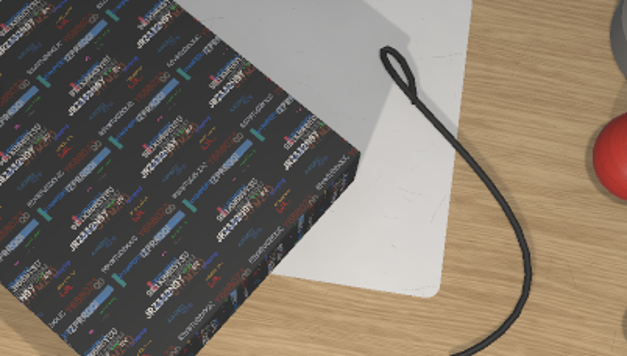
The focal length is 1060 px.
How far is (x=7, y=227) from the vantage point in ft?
2.200

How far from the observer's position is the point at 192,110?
0.704 metres

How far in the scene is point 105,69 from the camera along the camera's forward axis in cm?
71.1

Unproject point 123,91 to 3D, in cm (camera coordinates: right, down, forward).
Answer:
(-12.6, -5.7, 70.6)

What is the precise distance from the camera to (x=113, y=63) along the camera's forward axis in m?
0.712

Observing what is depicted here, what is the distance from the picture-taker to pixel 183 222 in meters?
0.677

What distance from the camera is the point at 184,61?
2.347ft

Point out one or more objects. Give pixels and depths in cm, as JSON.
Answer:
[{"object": "box", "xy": [94, 150], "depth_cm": 69.1}]

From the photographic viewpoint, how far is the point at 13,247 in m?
0.666

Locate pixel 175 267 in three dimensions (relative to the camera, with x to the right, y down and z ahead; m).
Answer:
(-0.087, 0.057, 0.667)

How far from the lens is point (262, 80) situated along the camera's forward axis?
714 millimetres
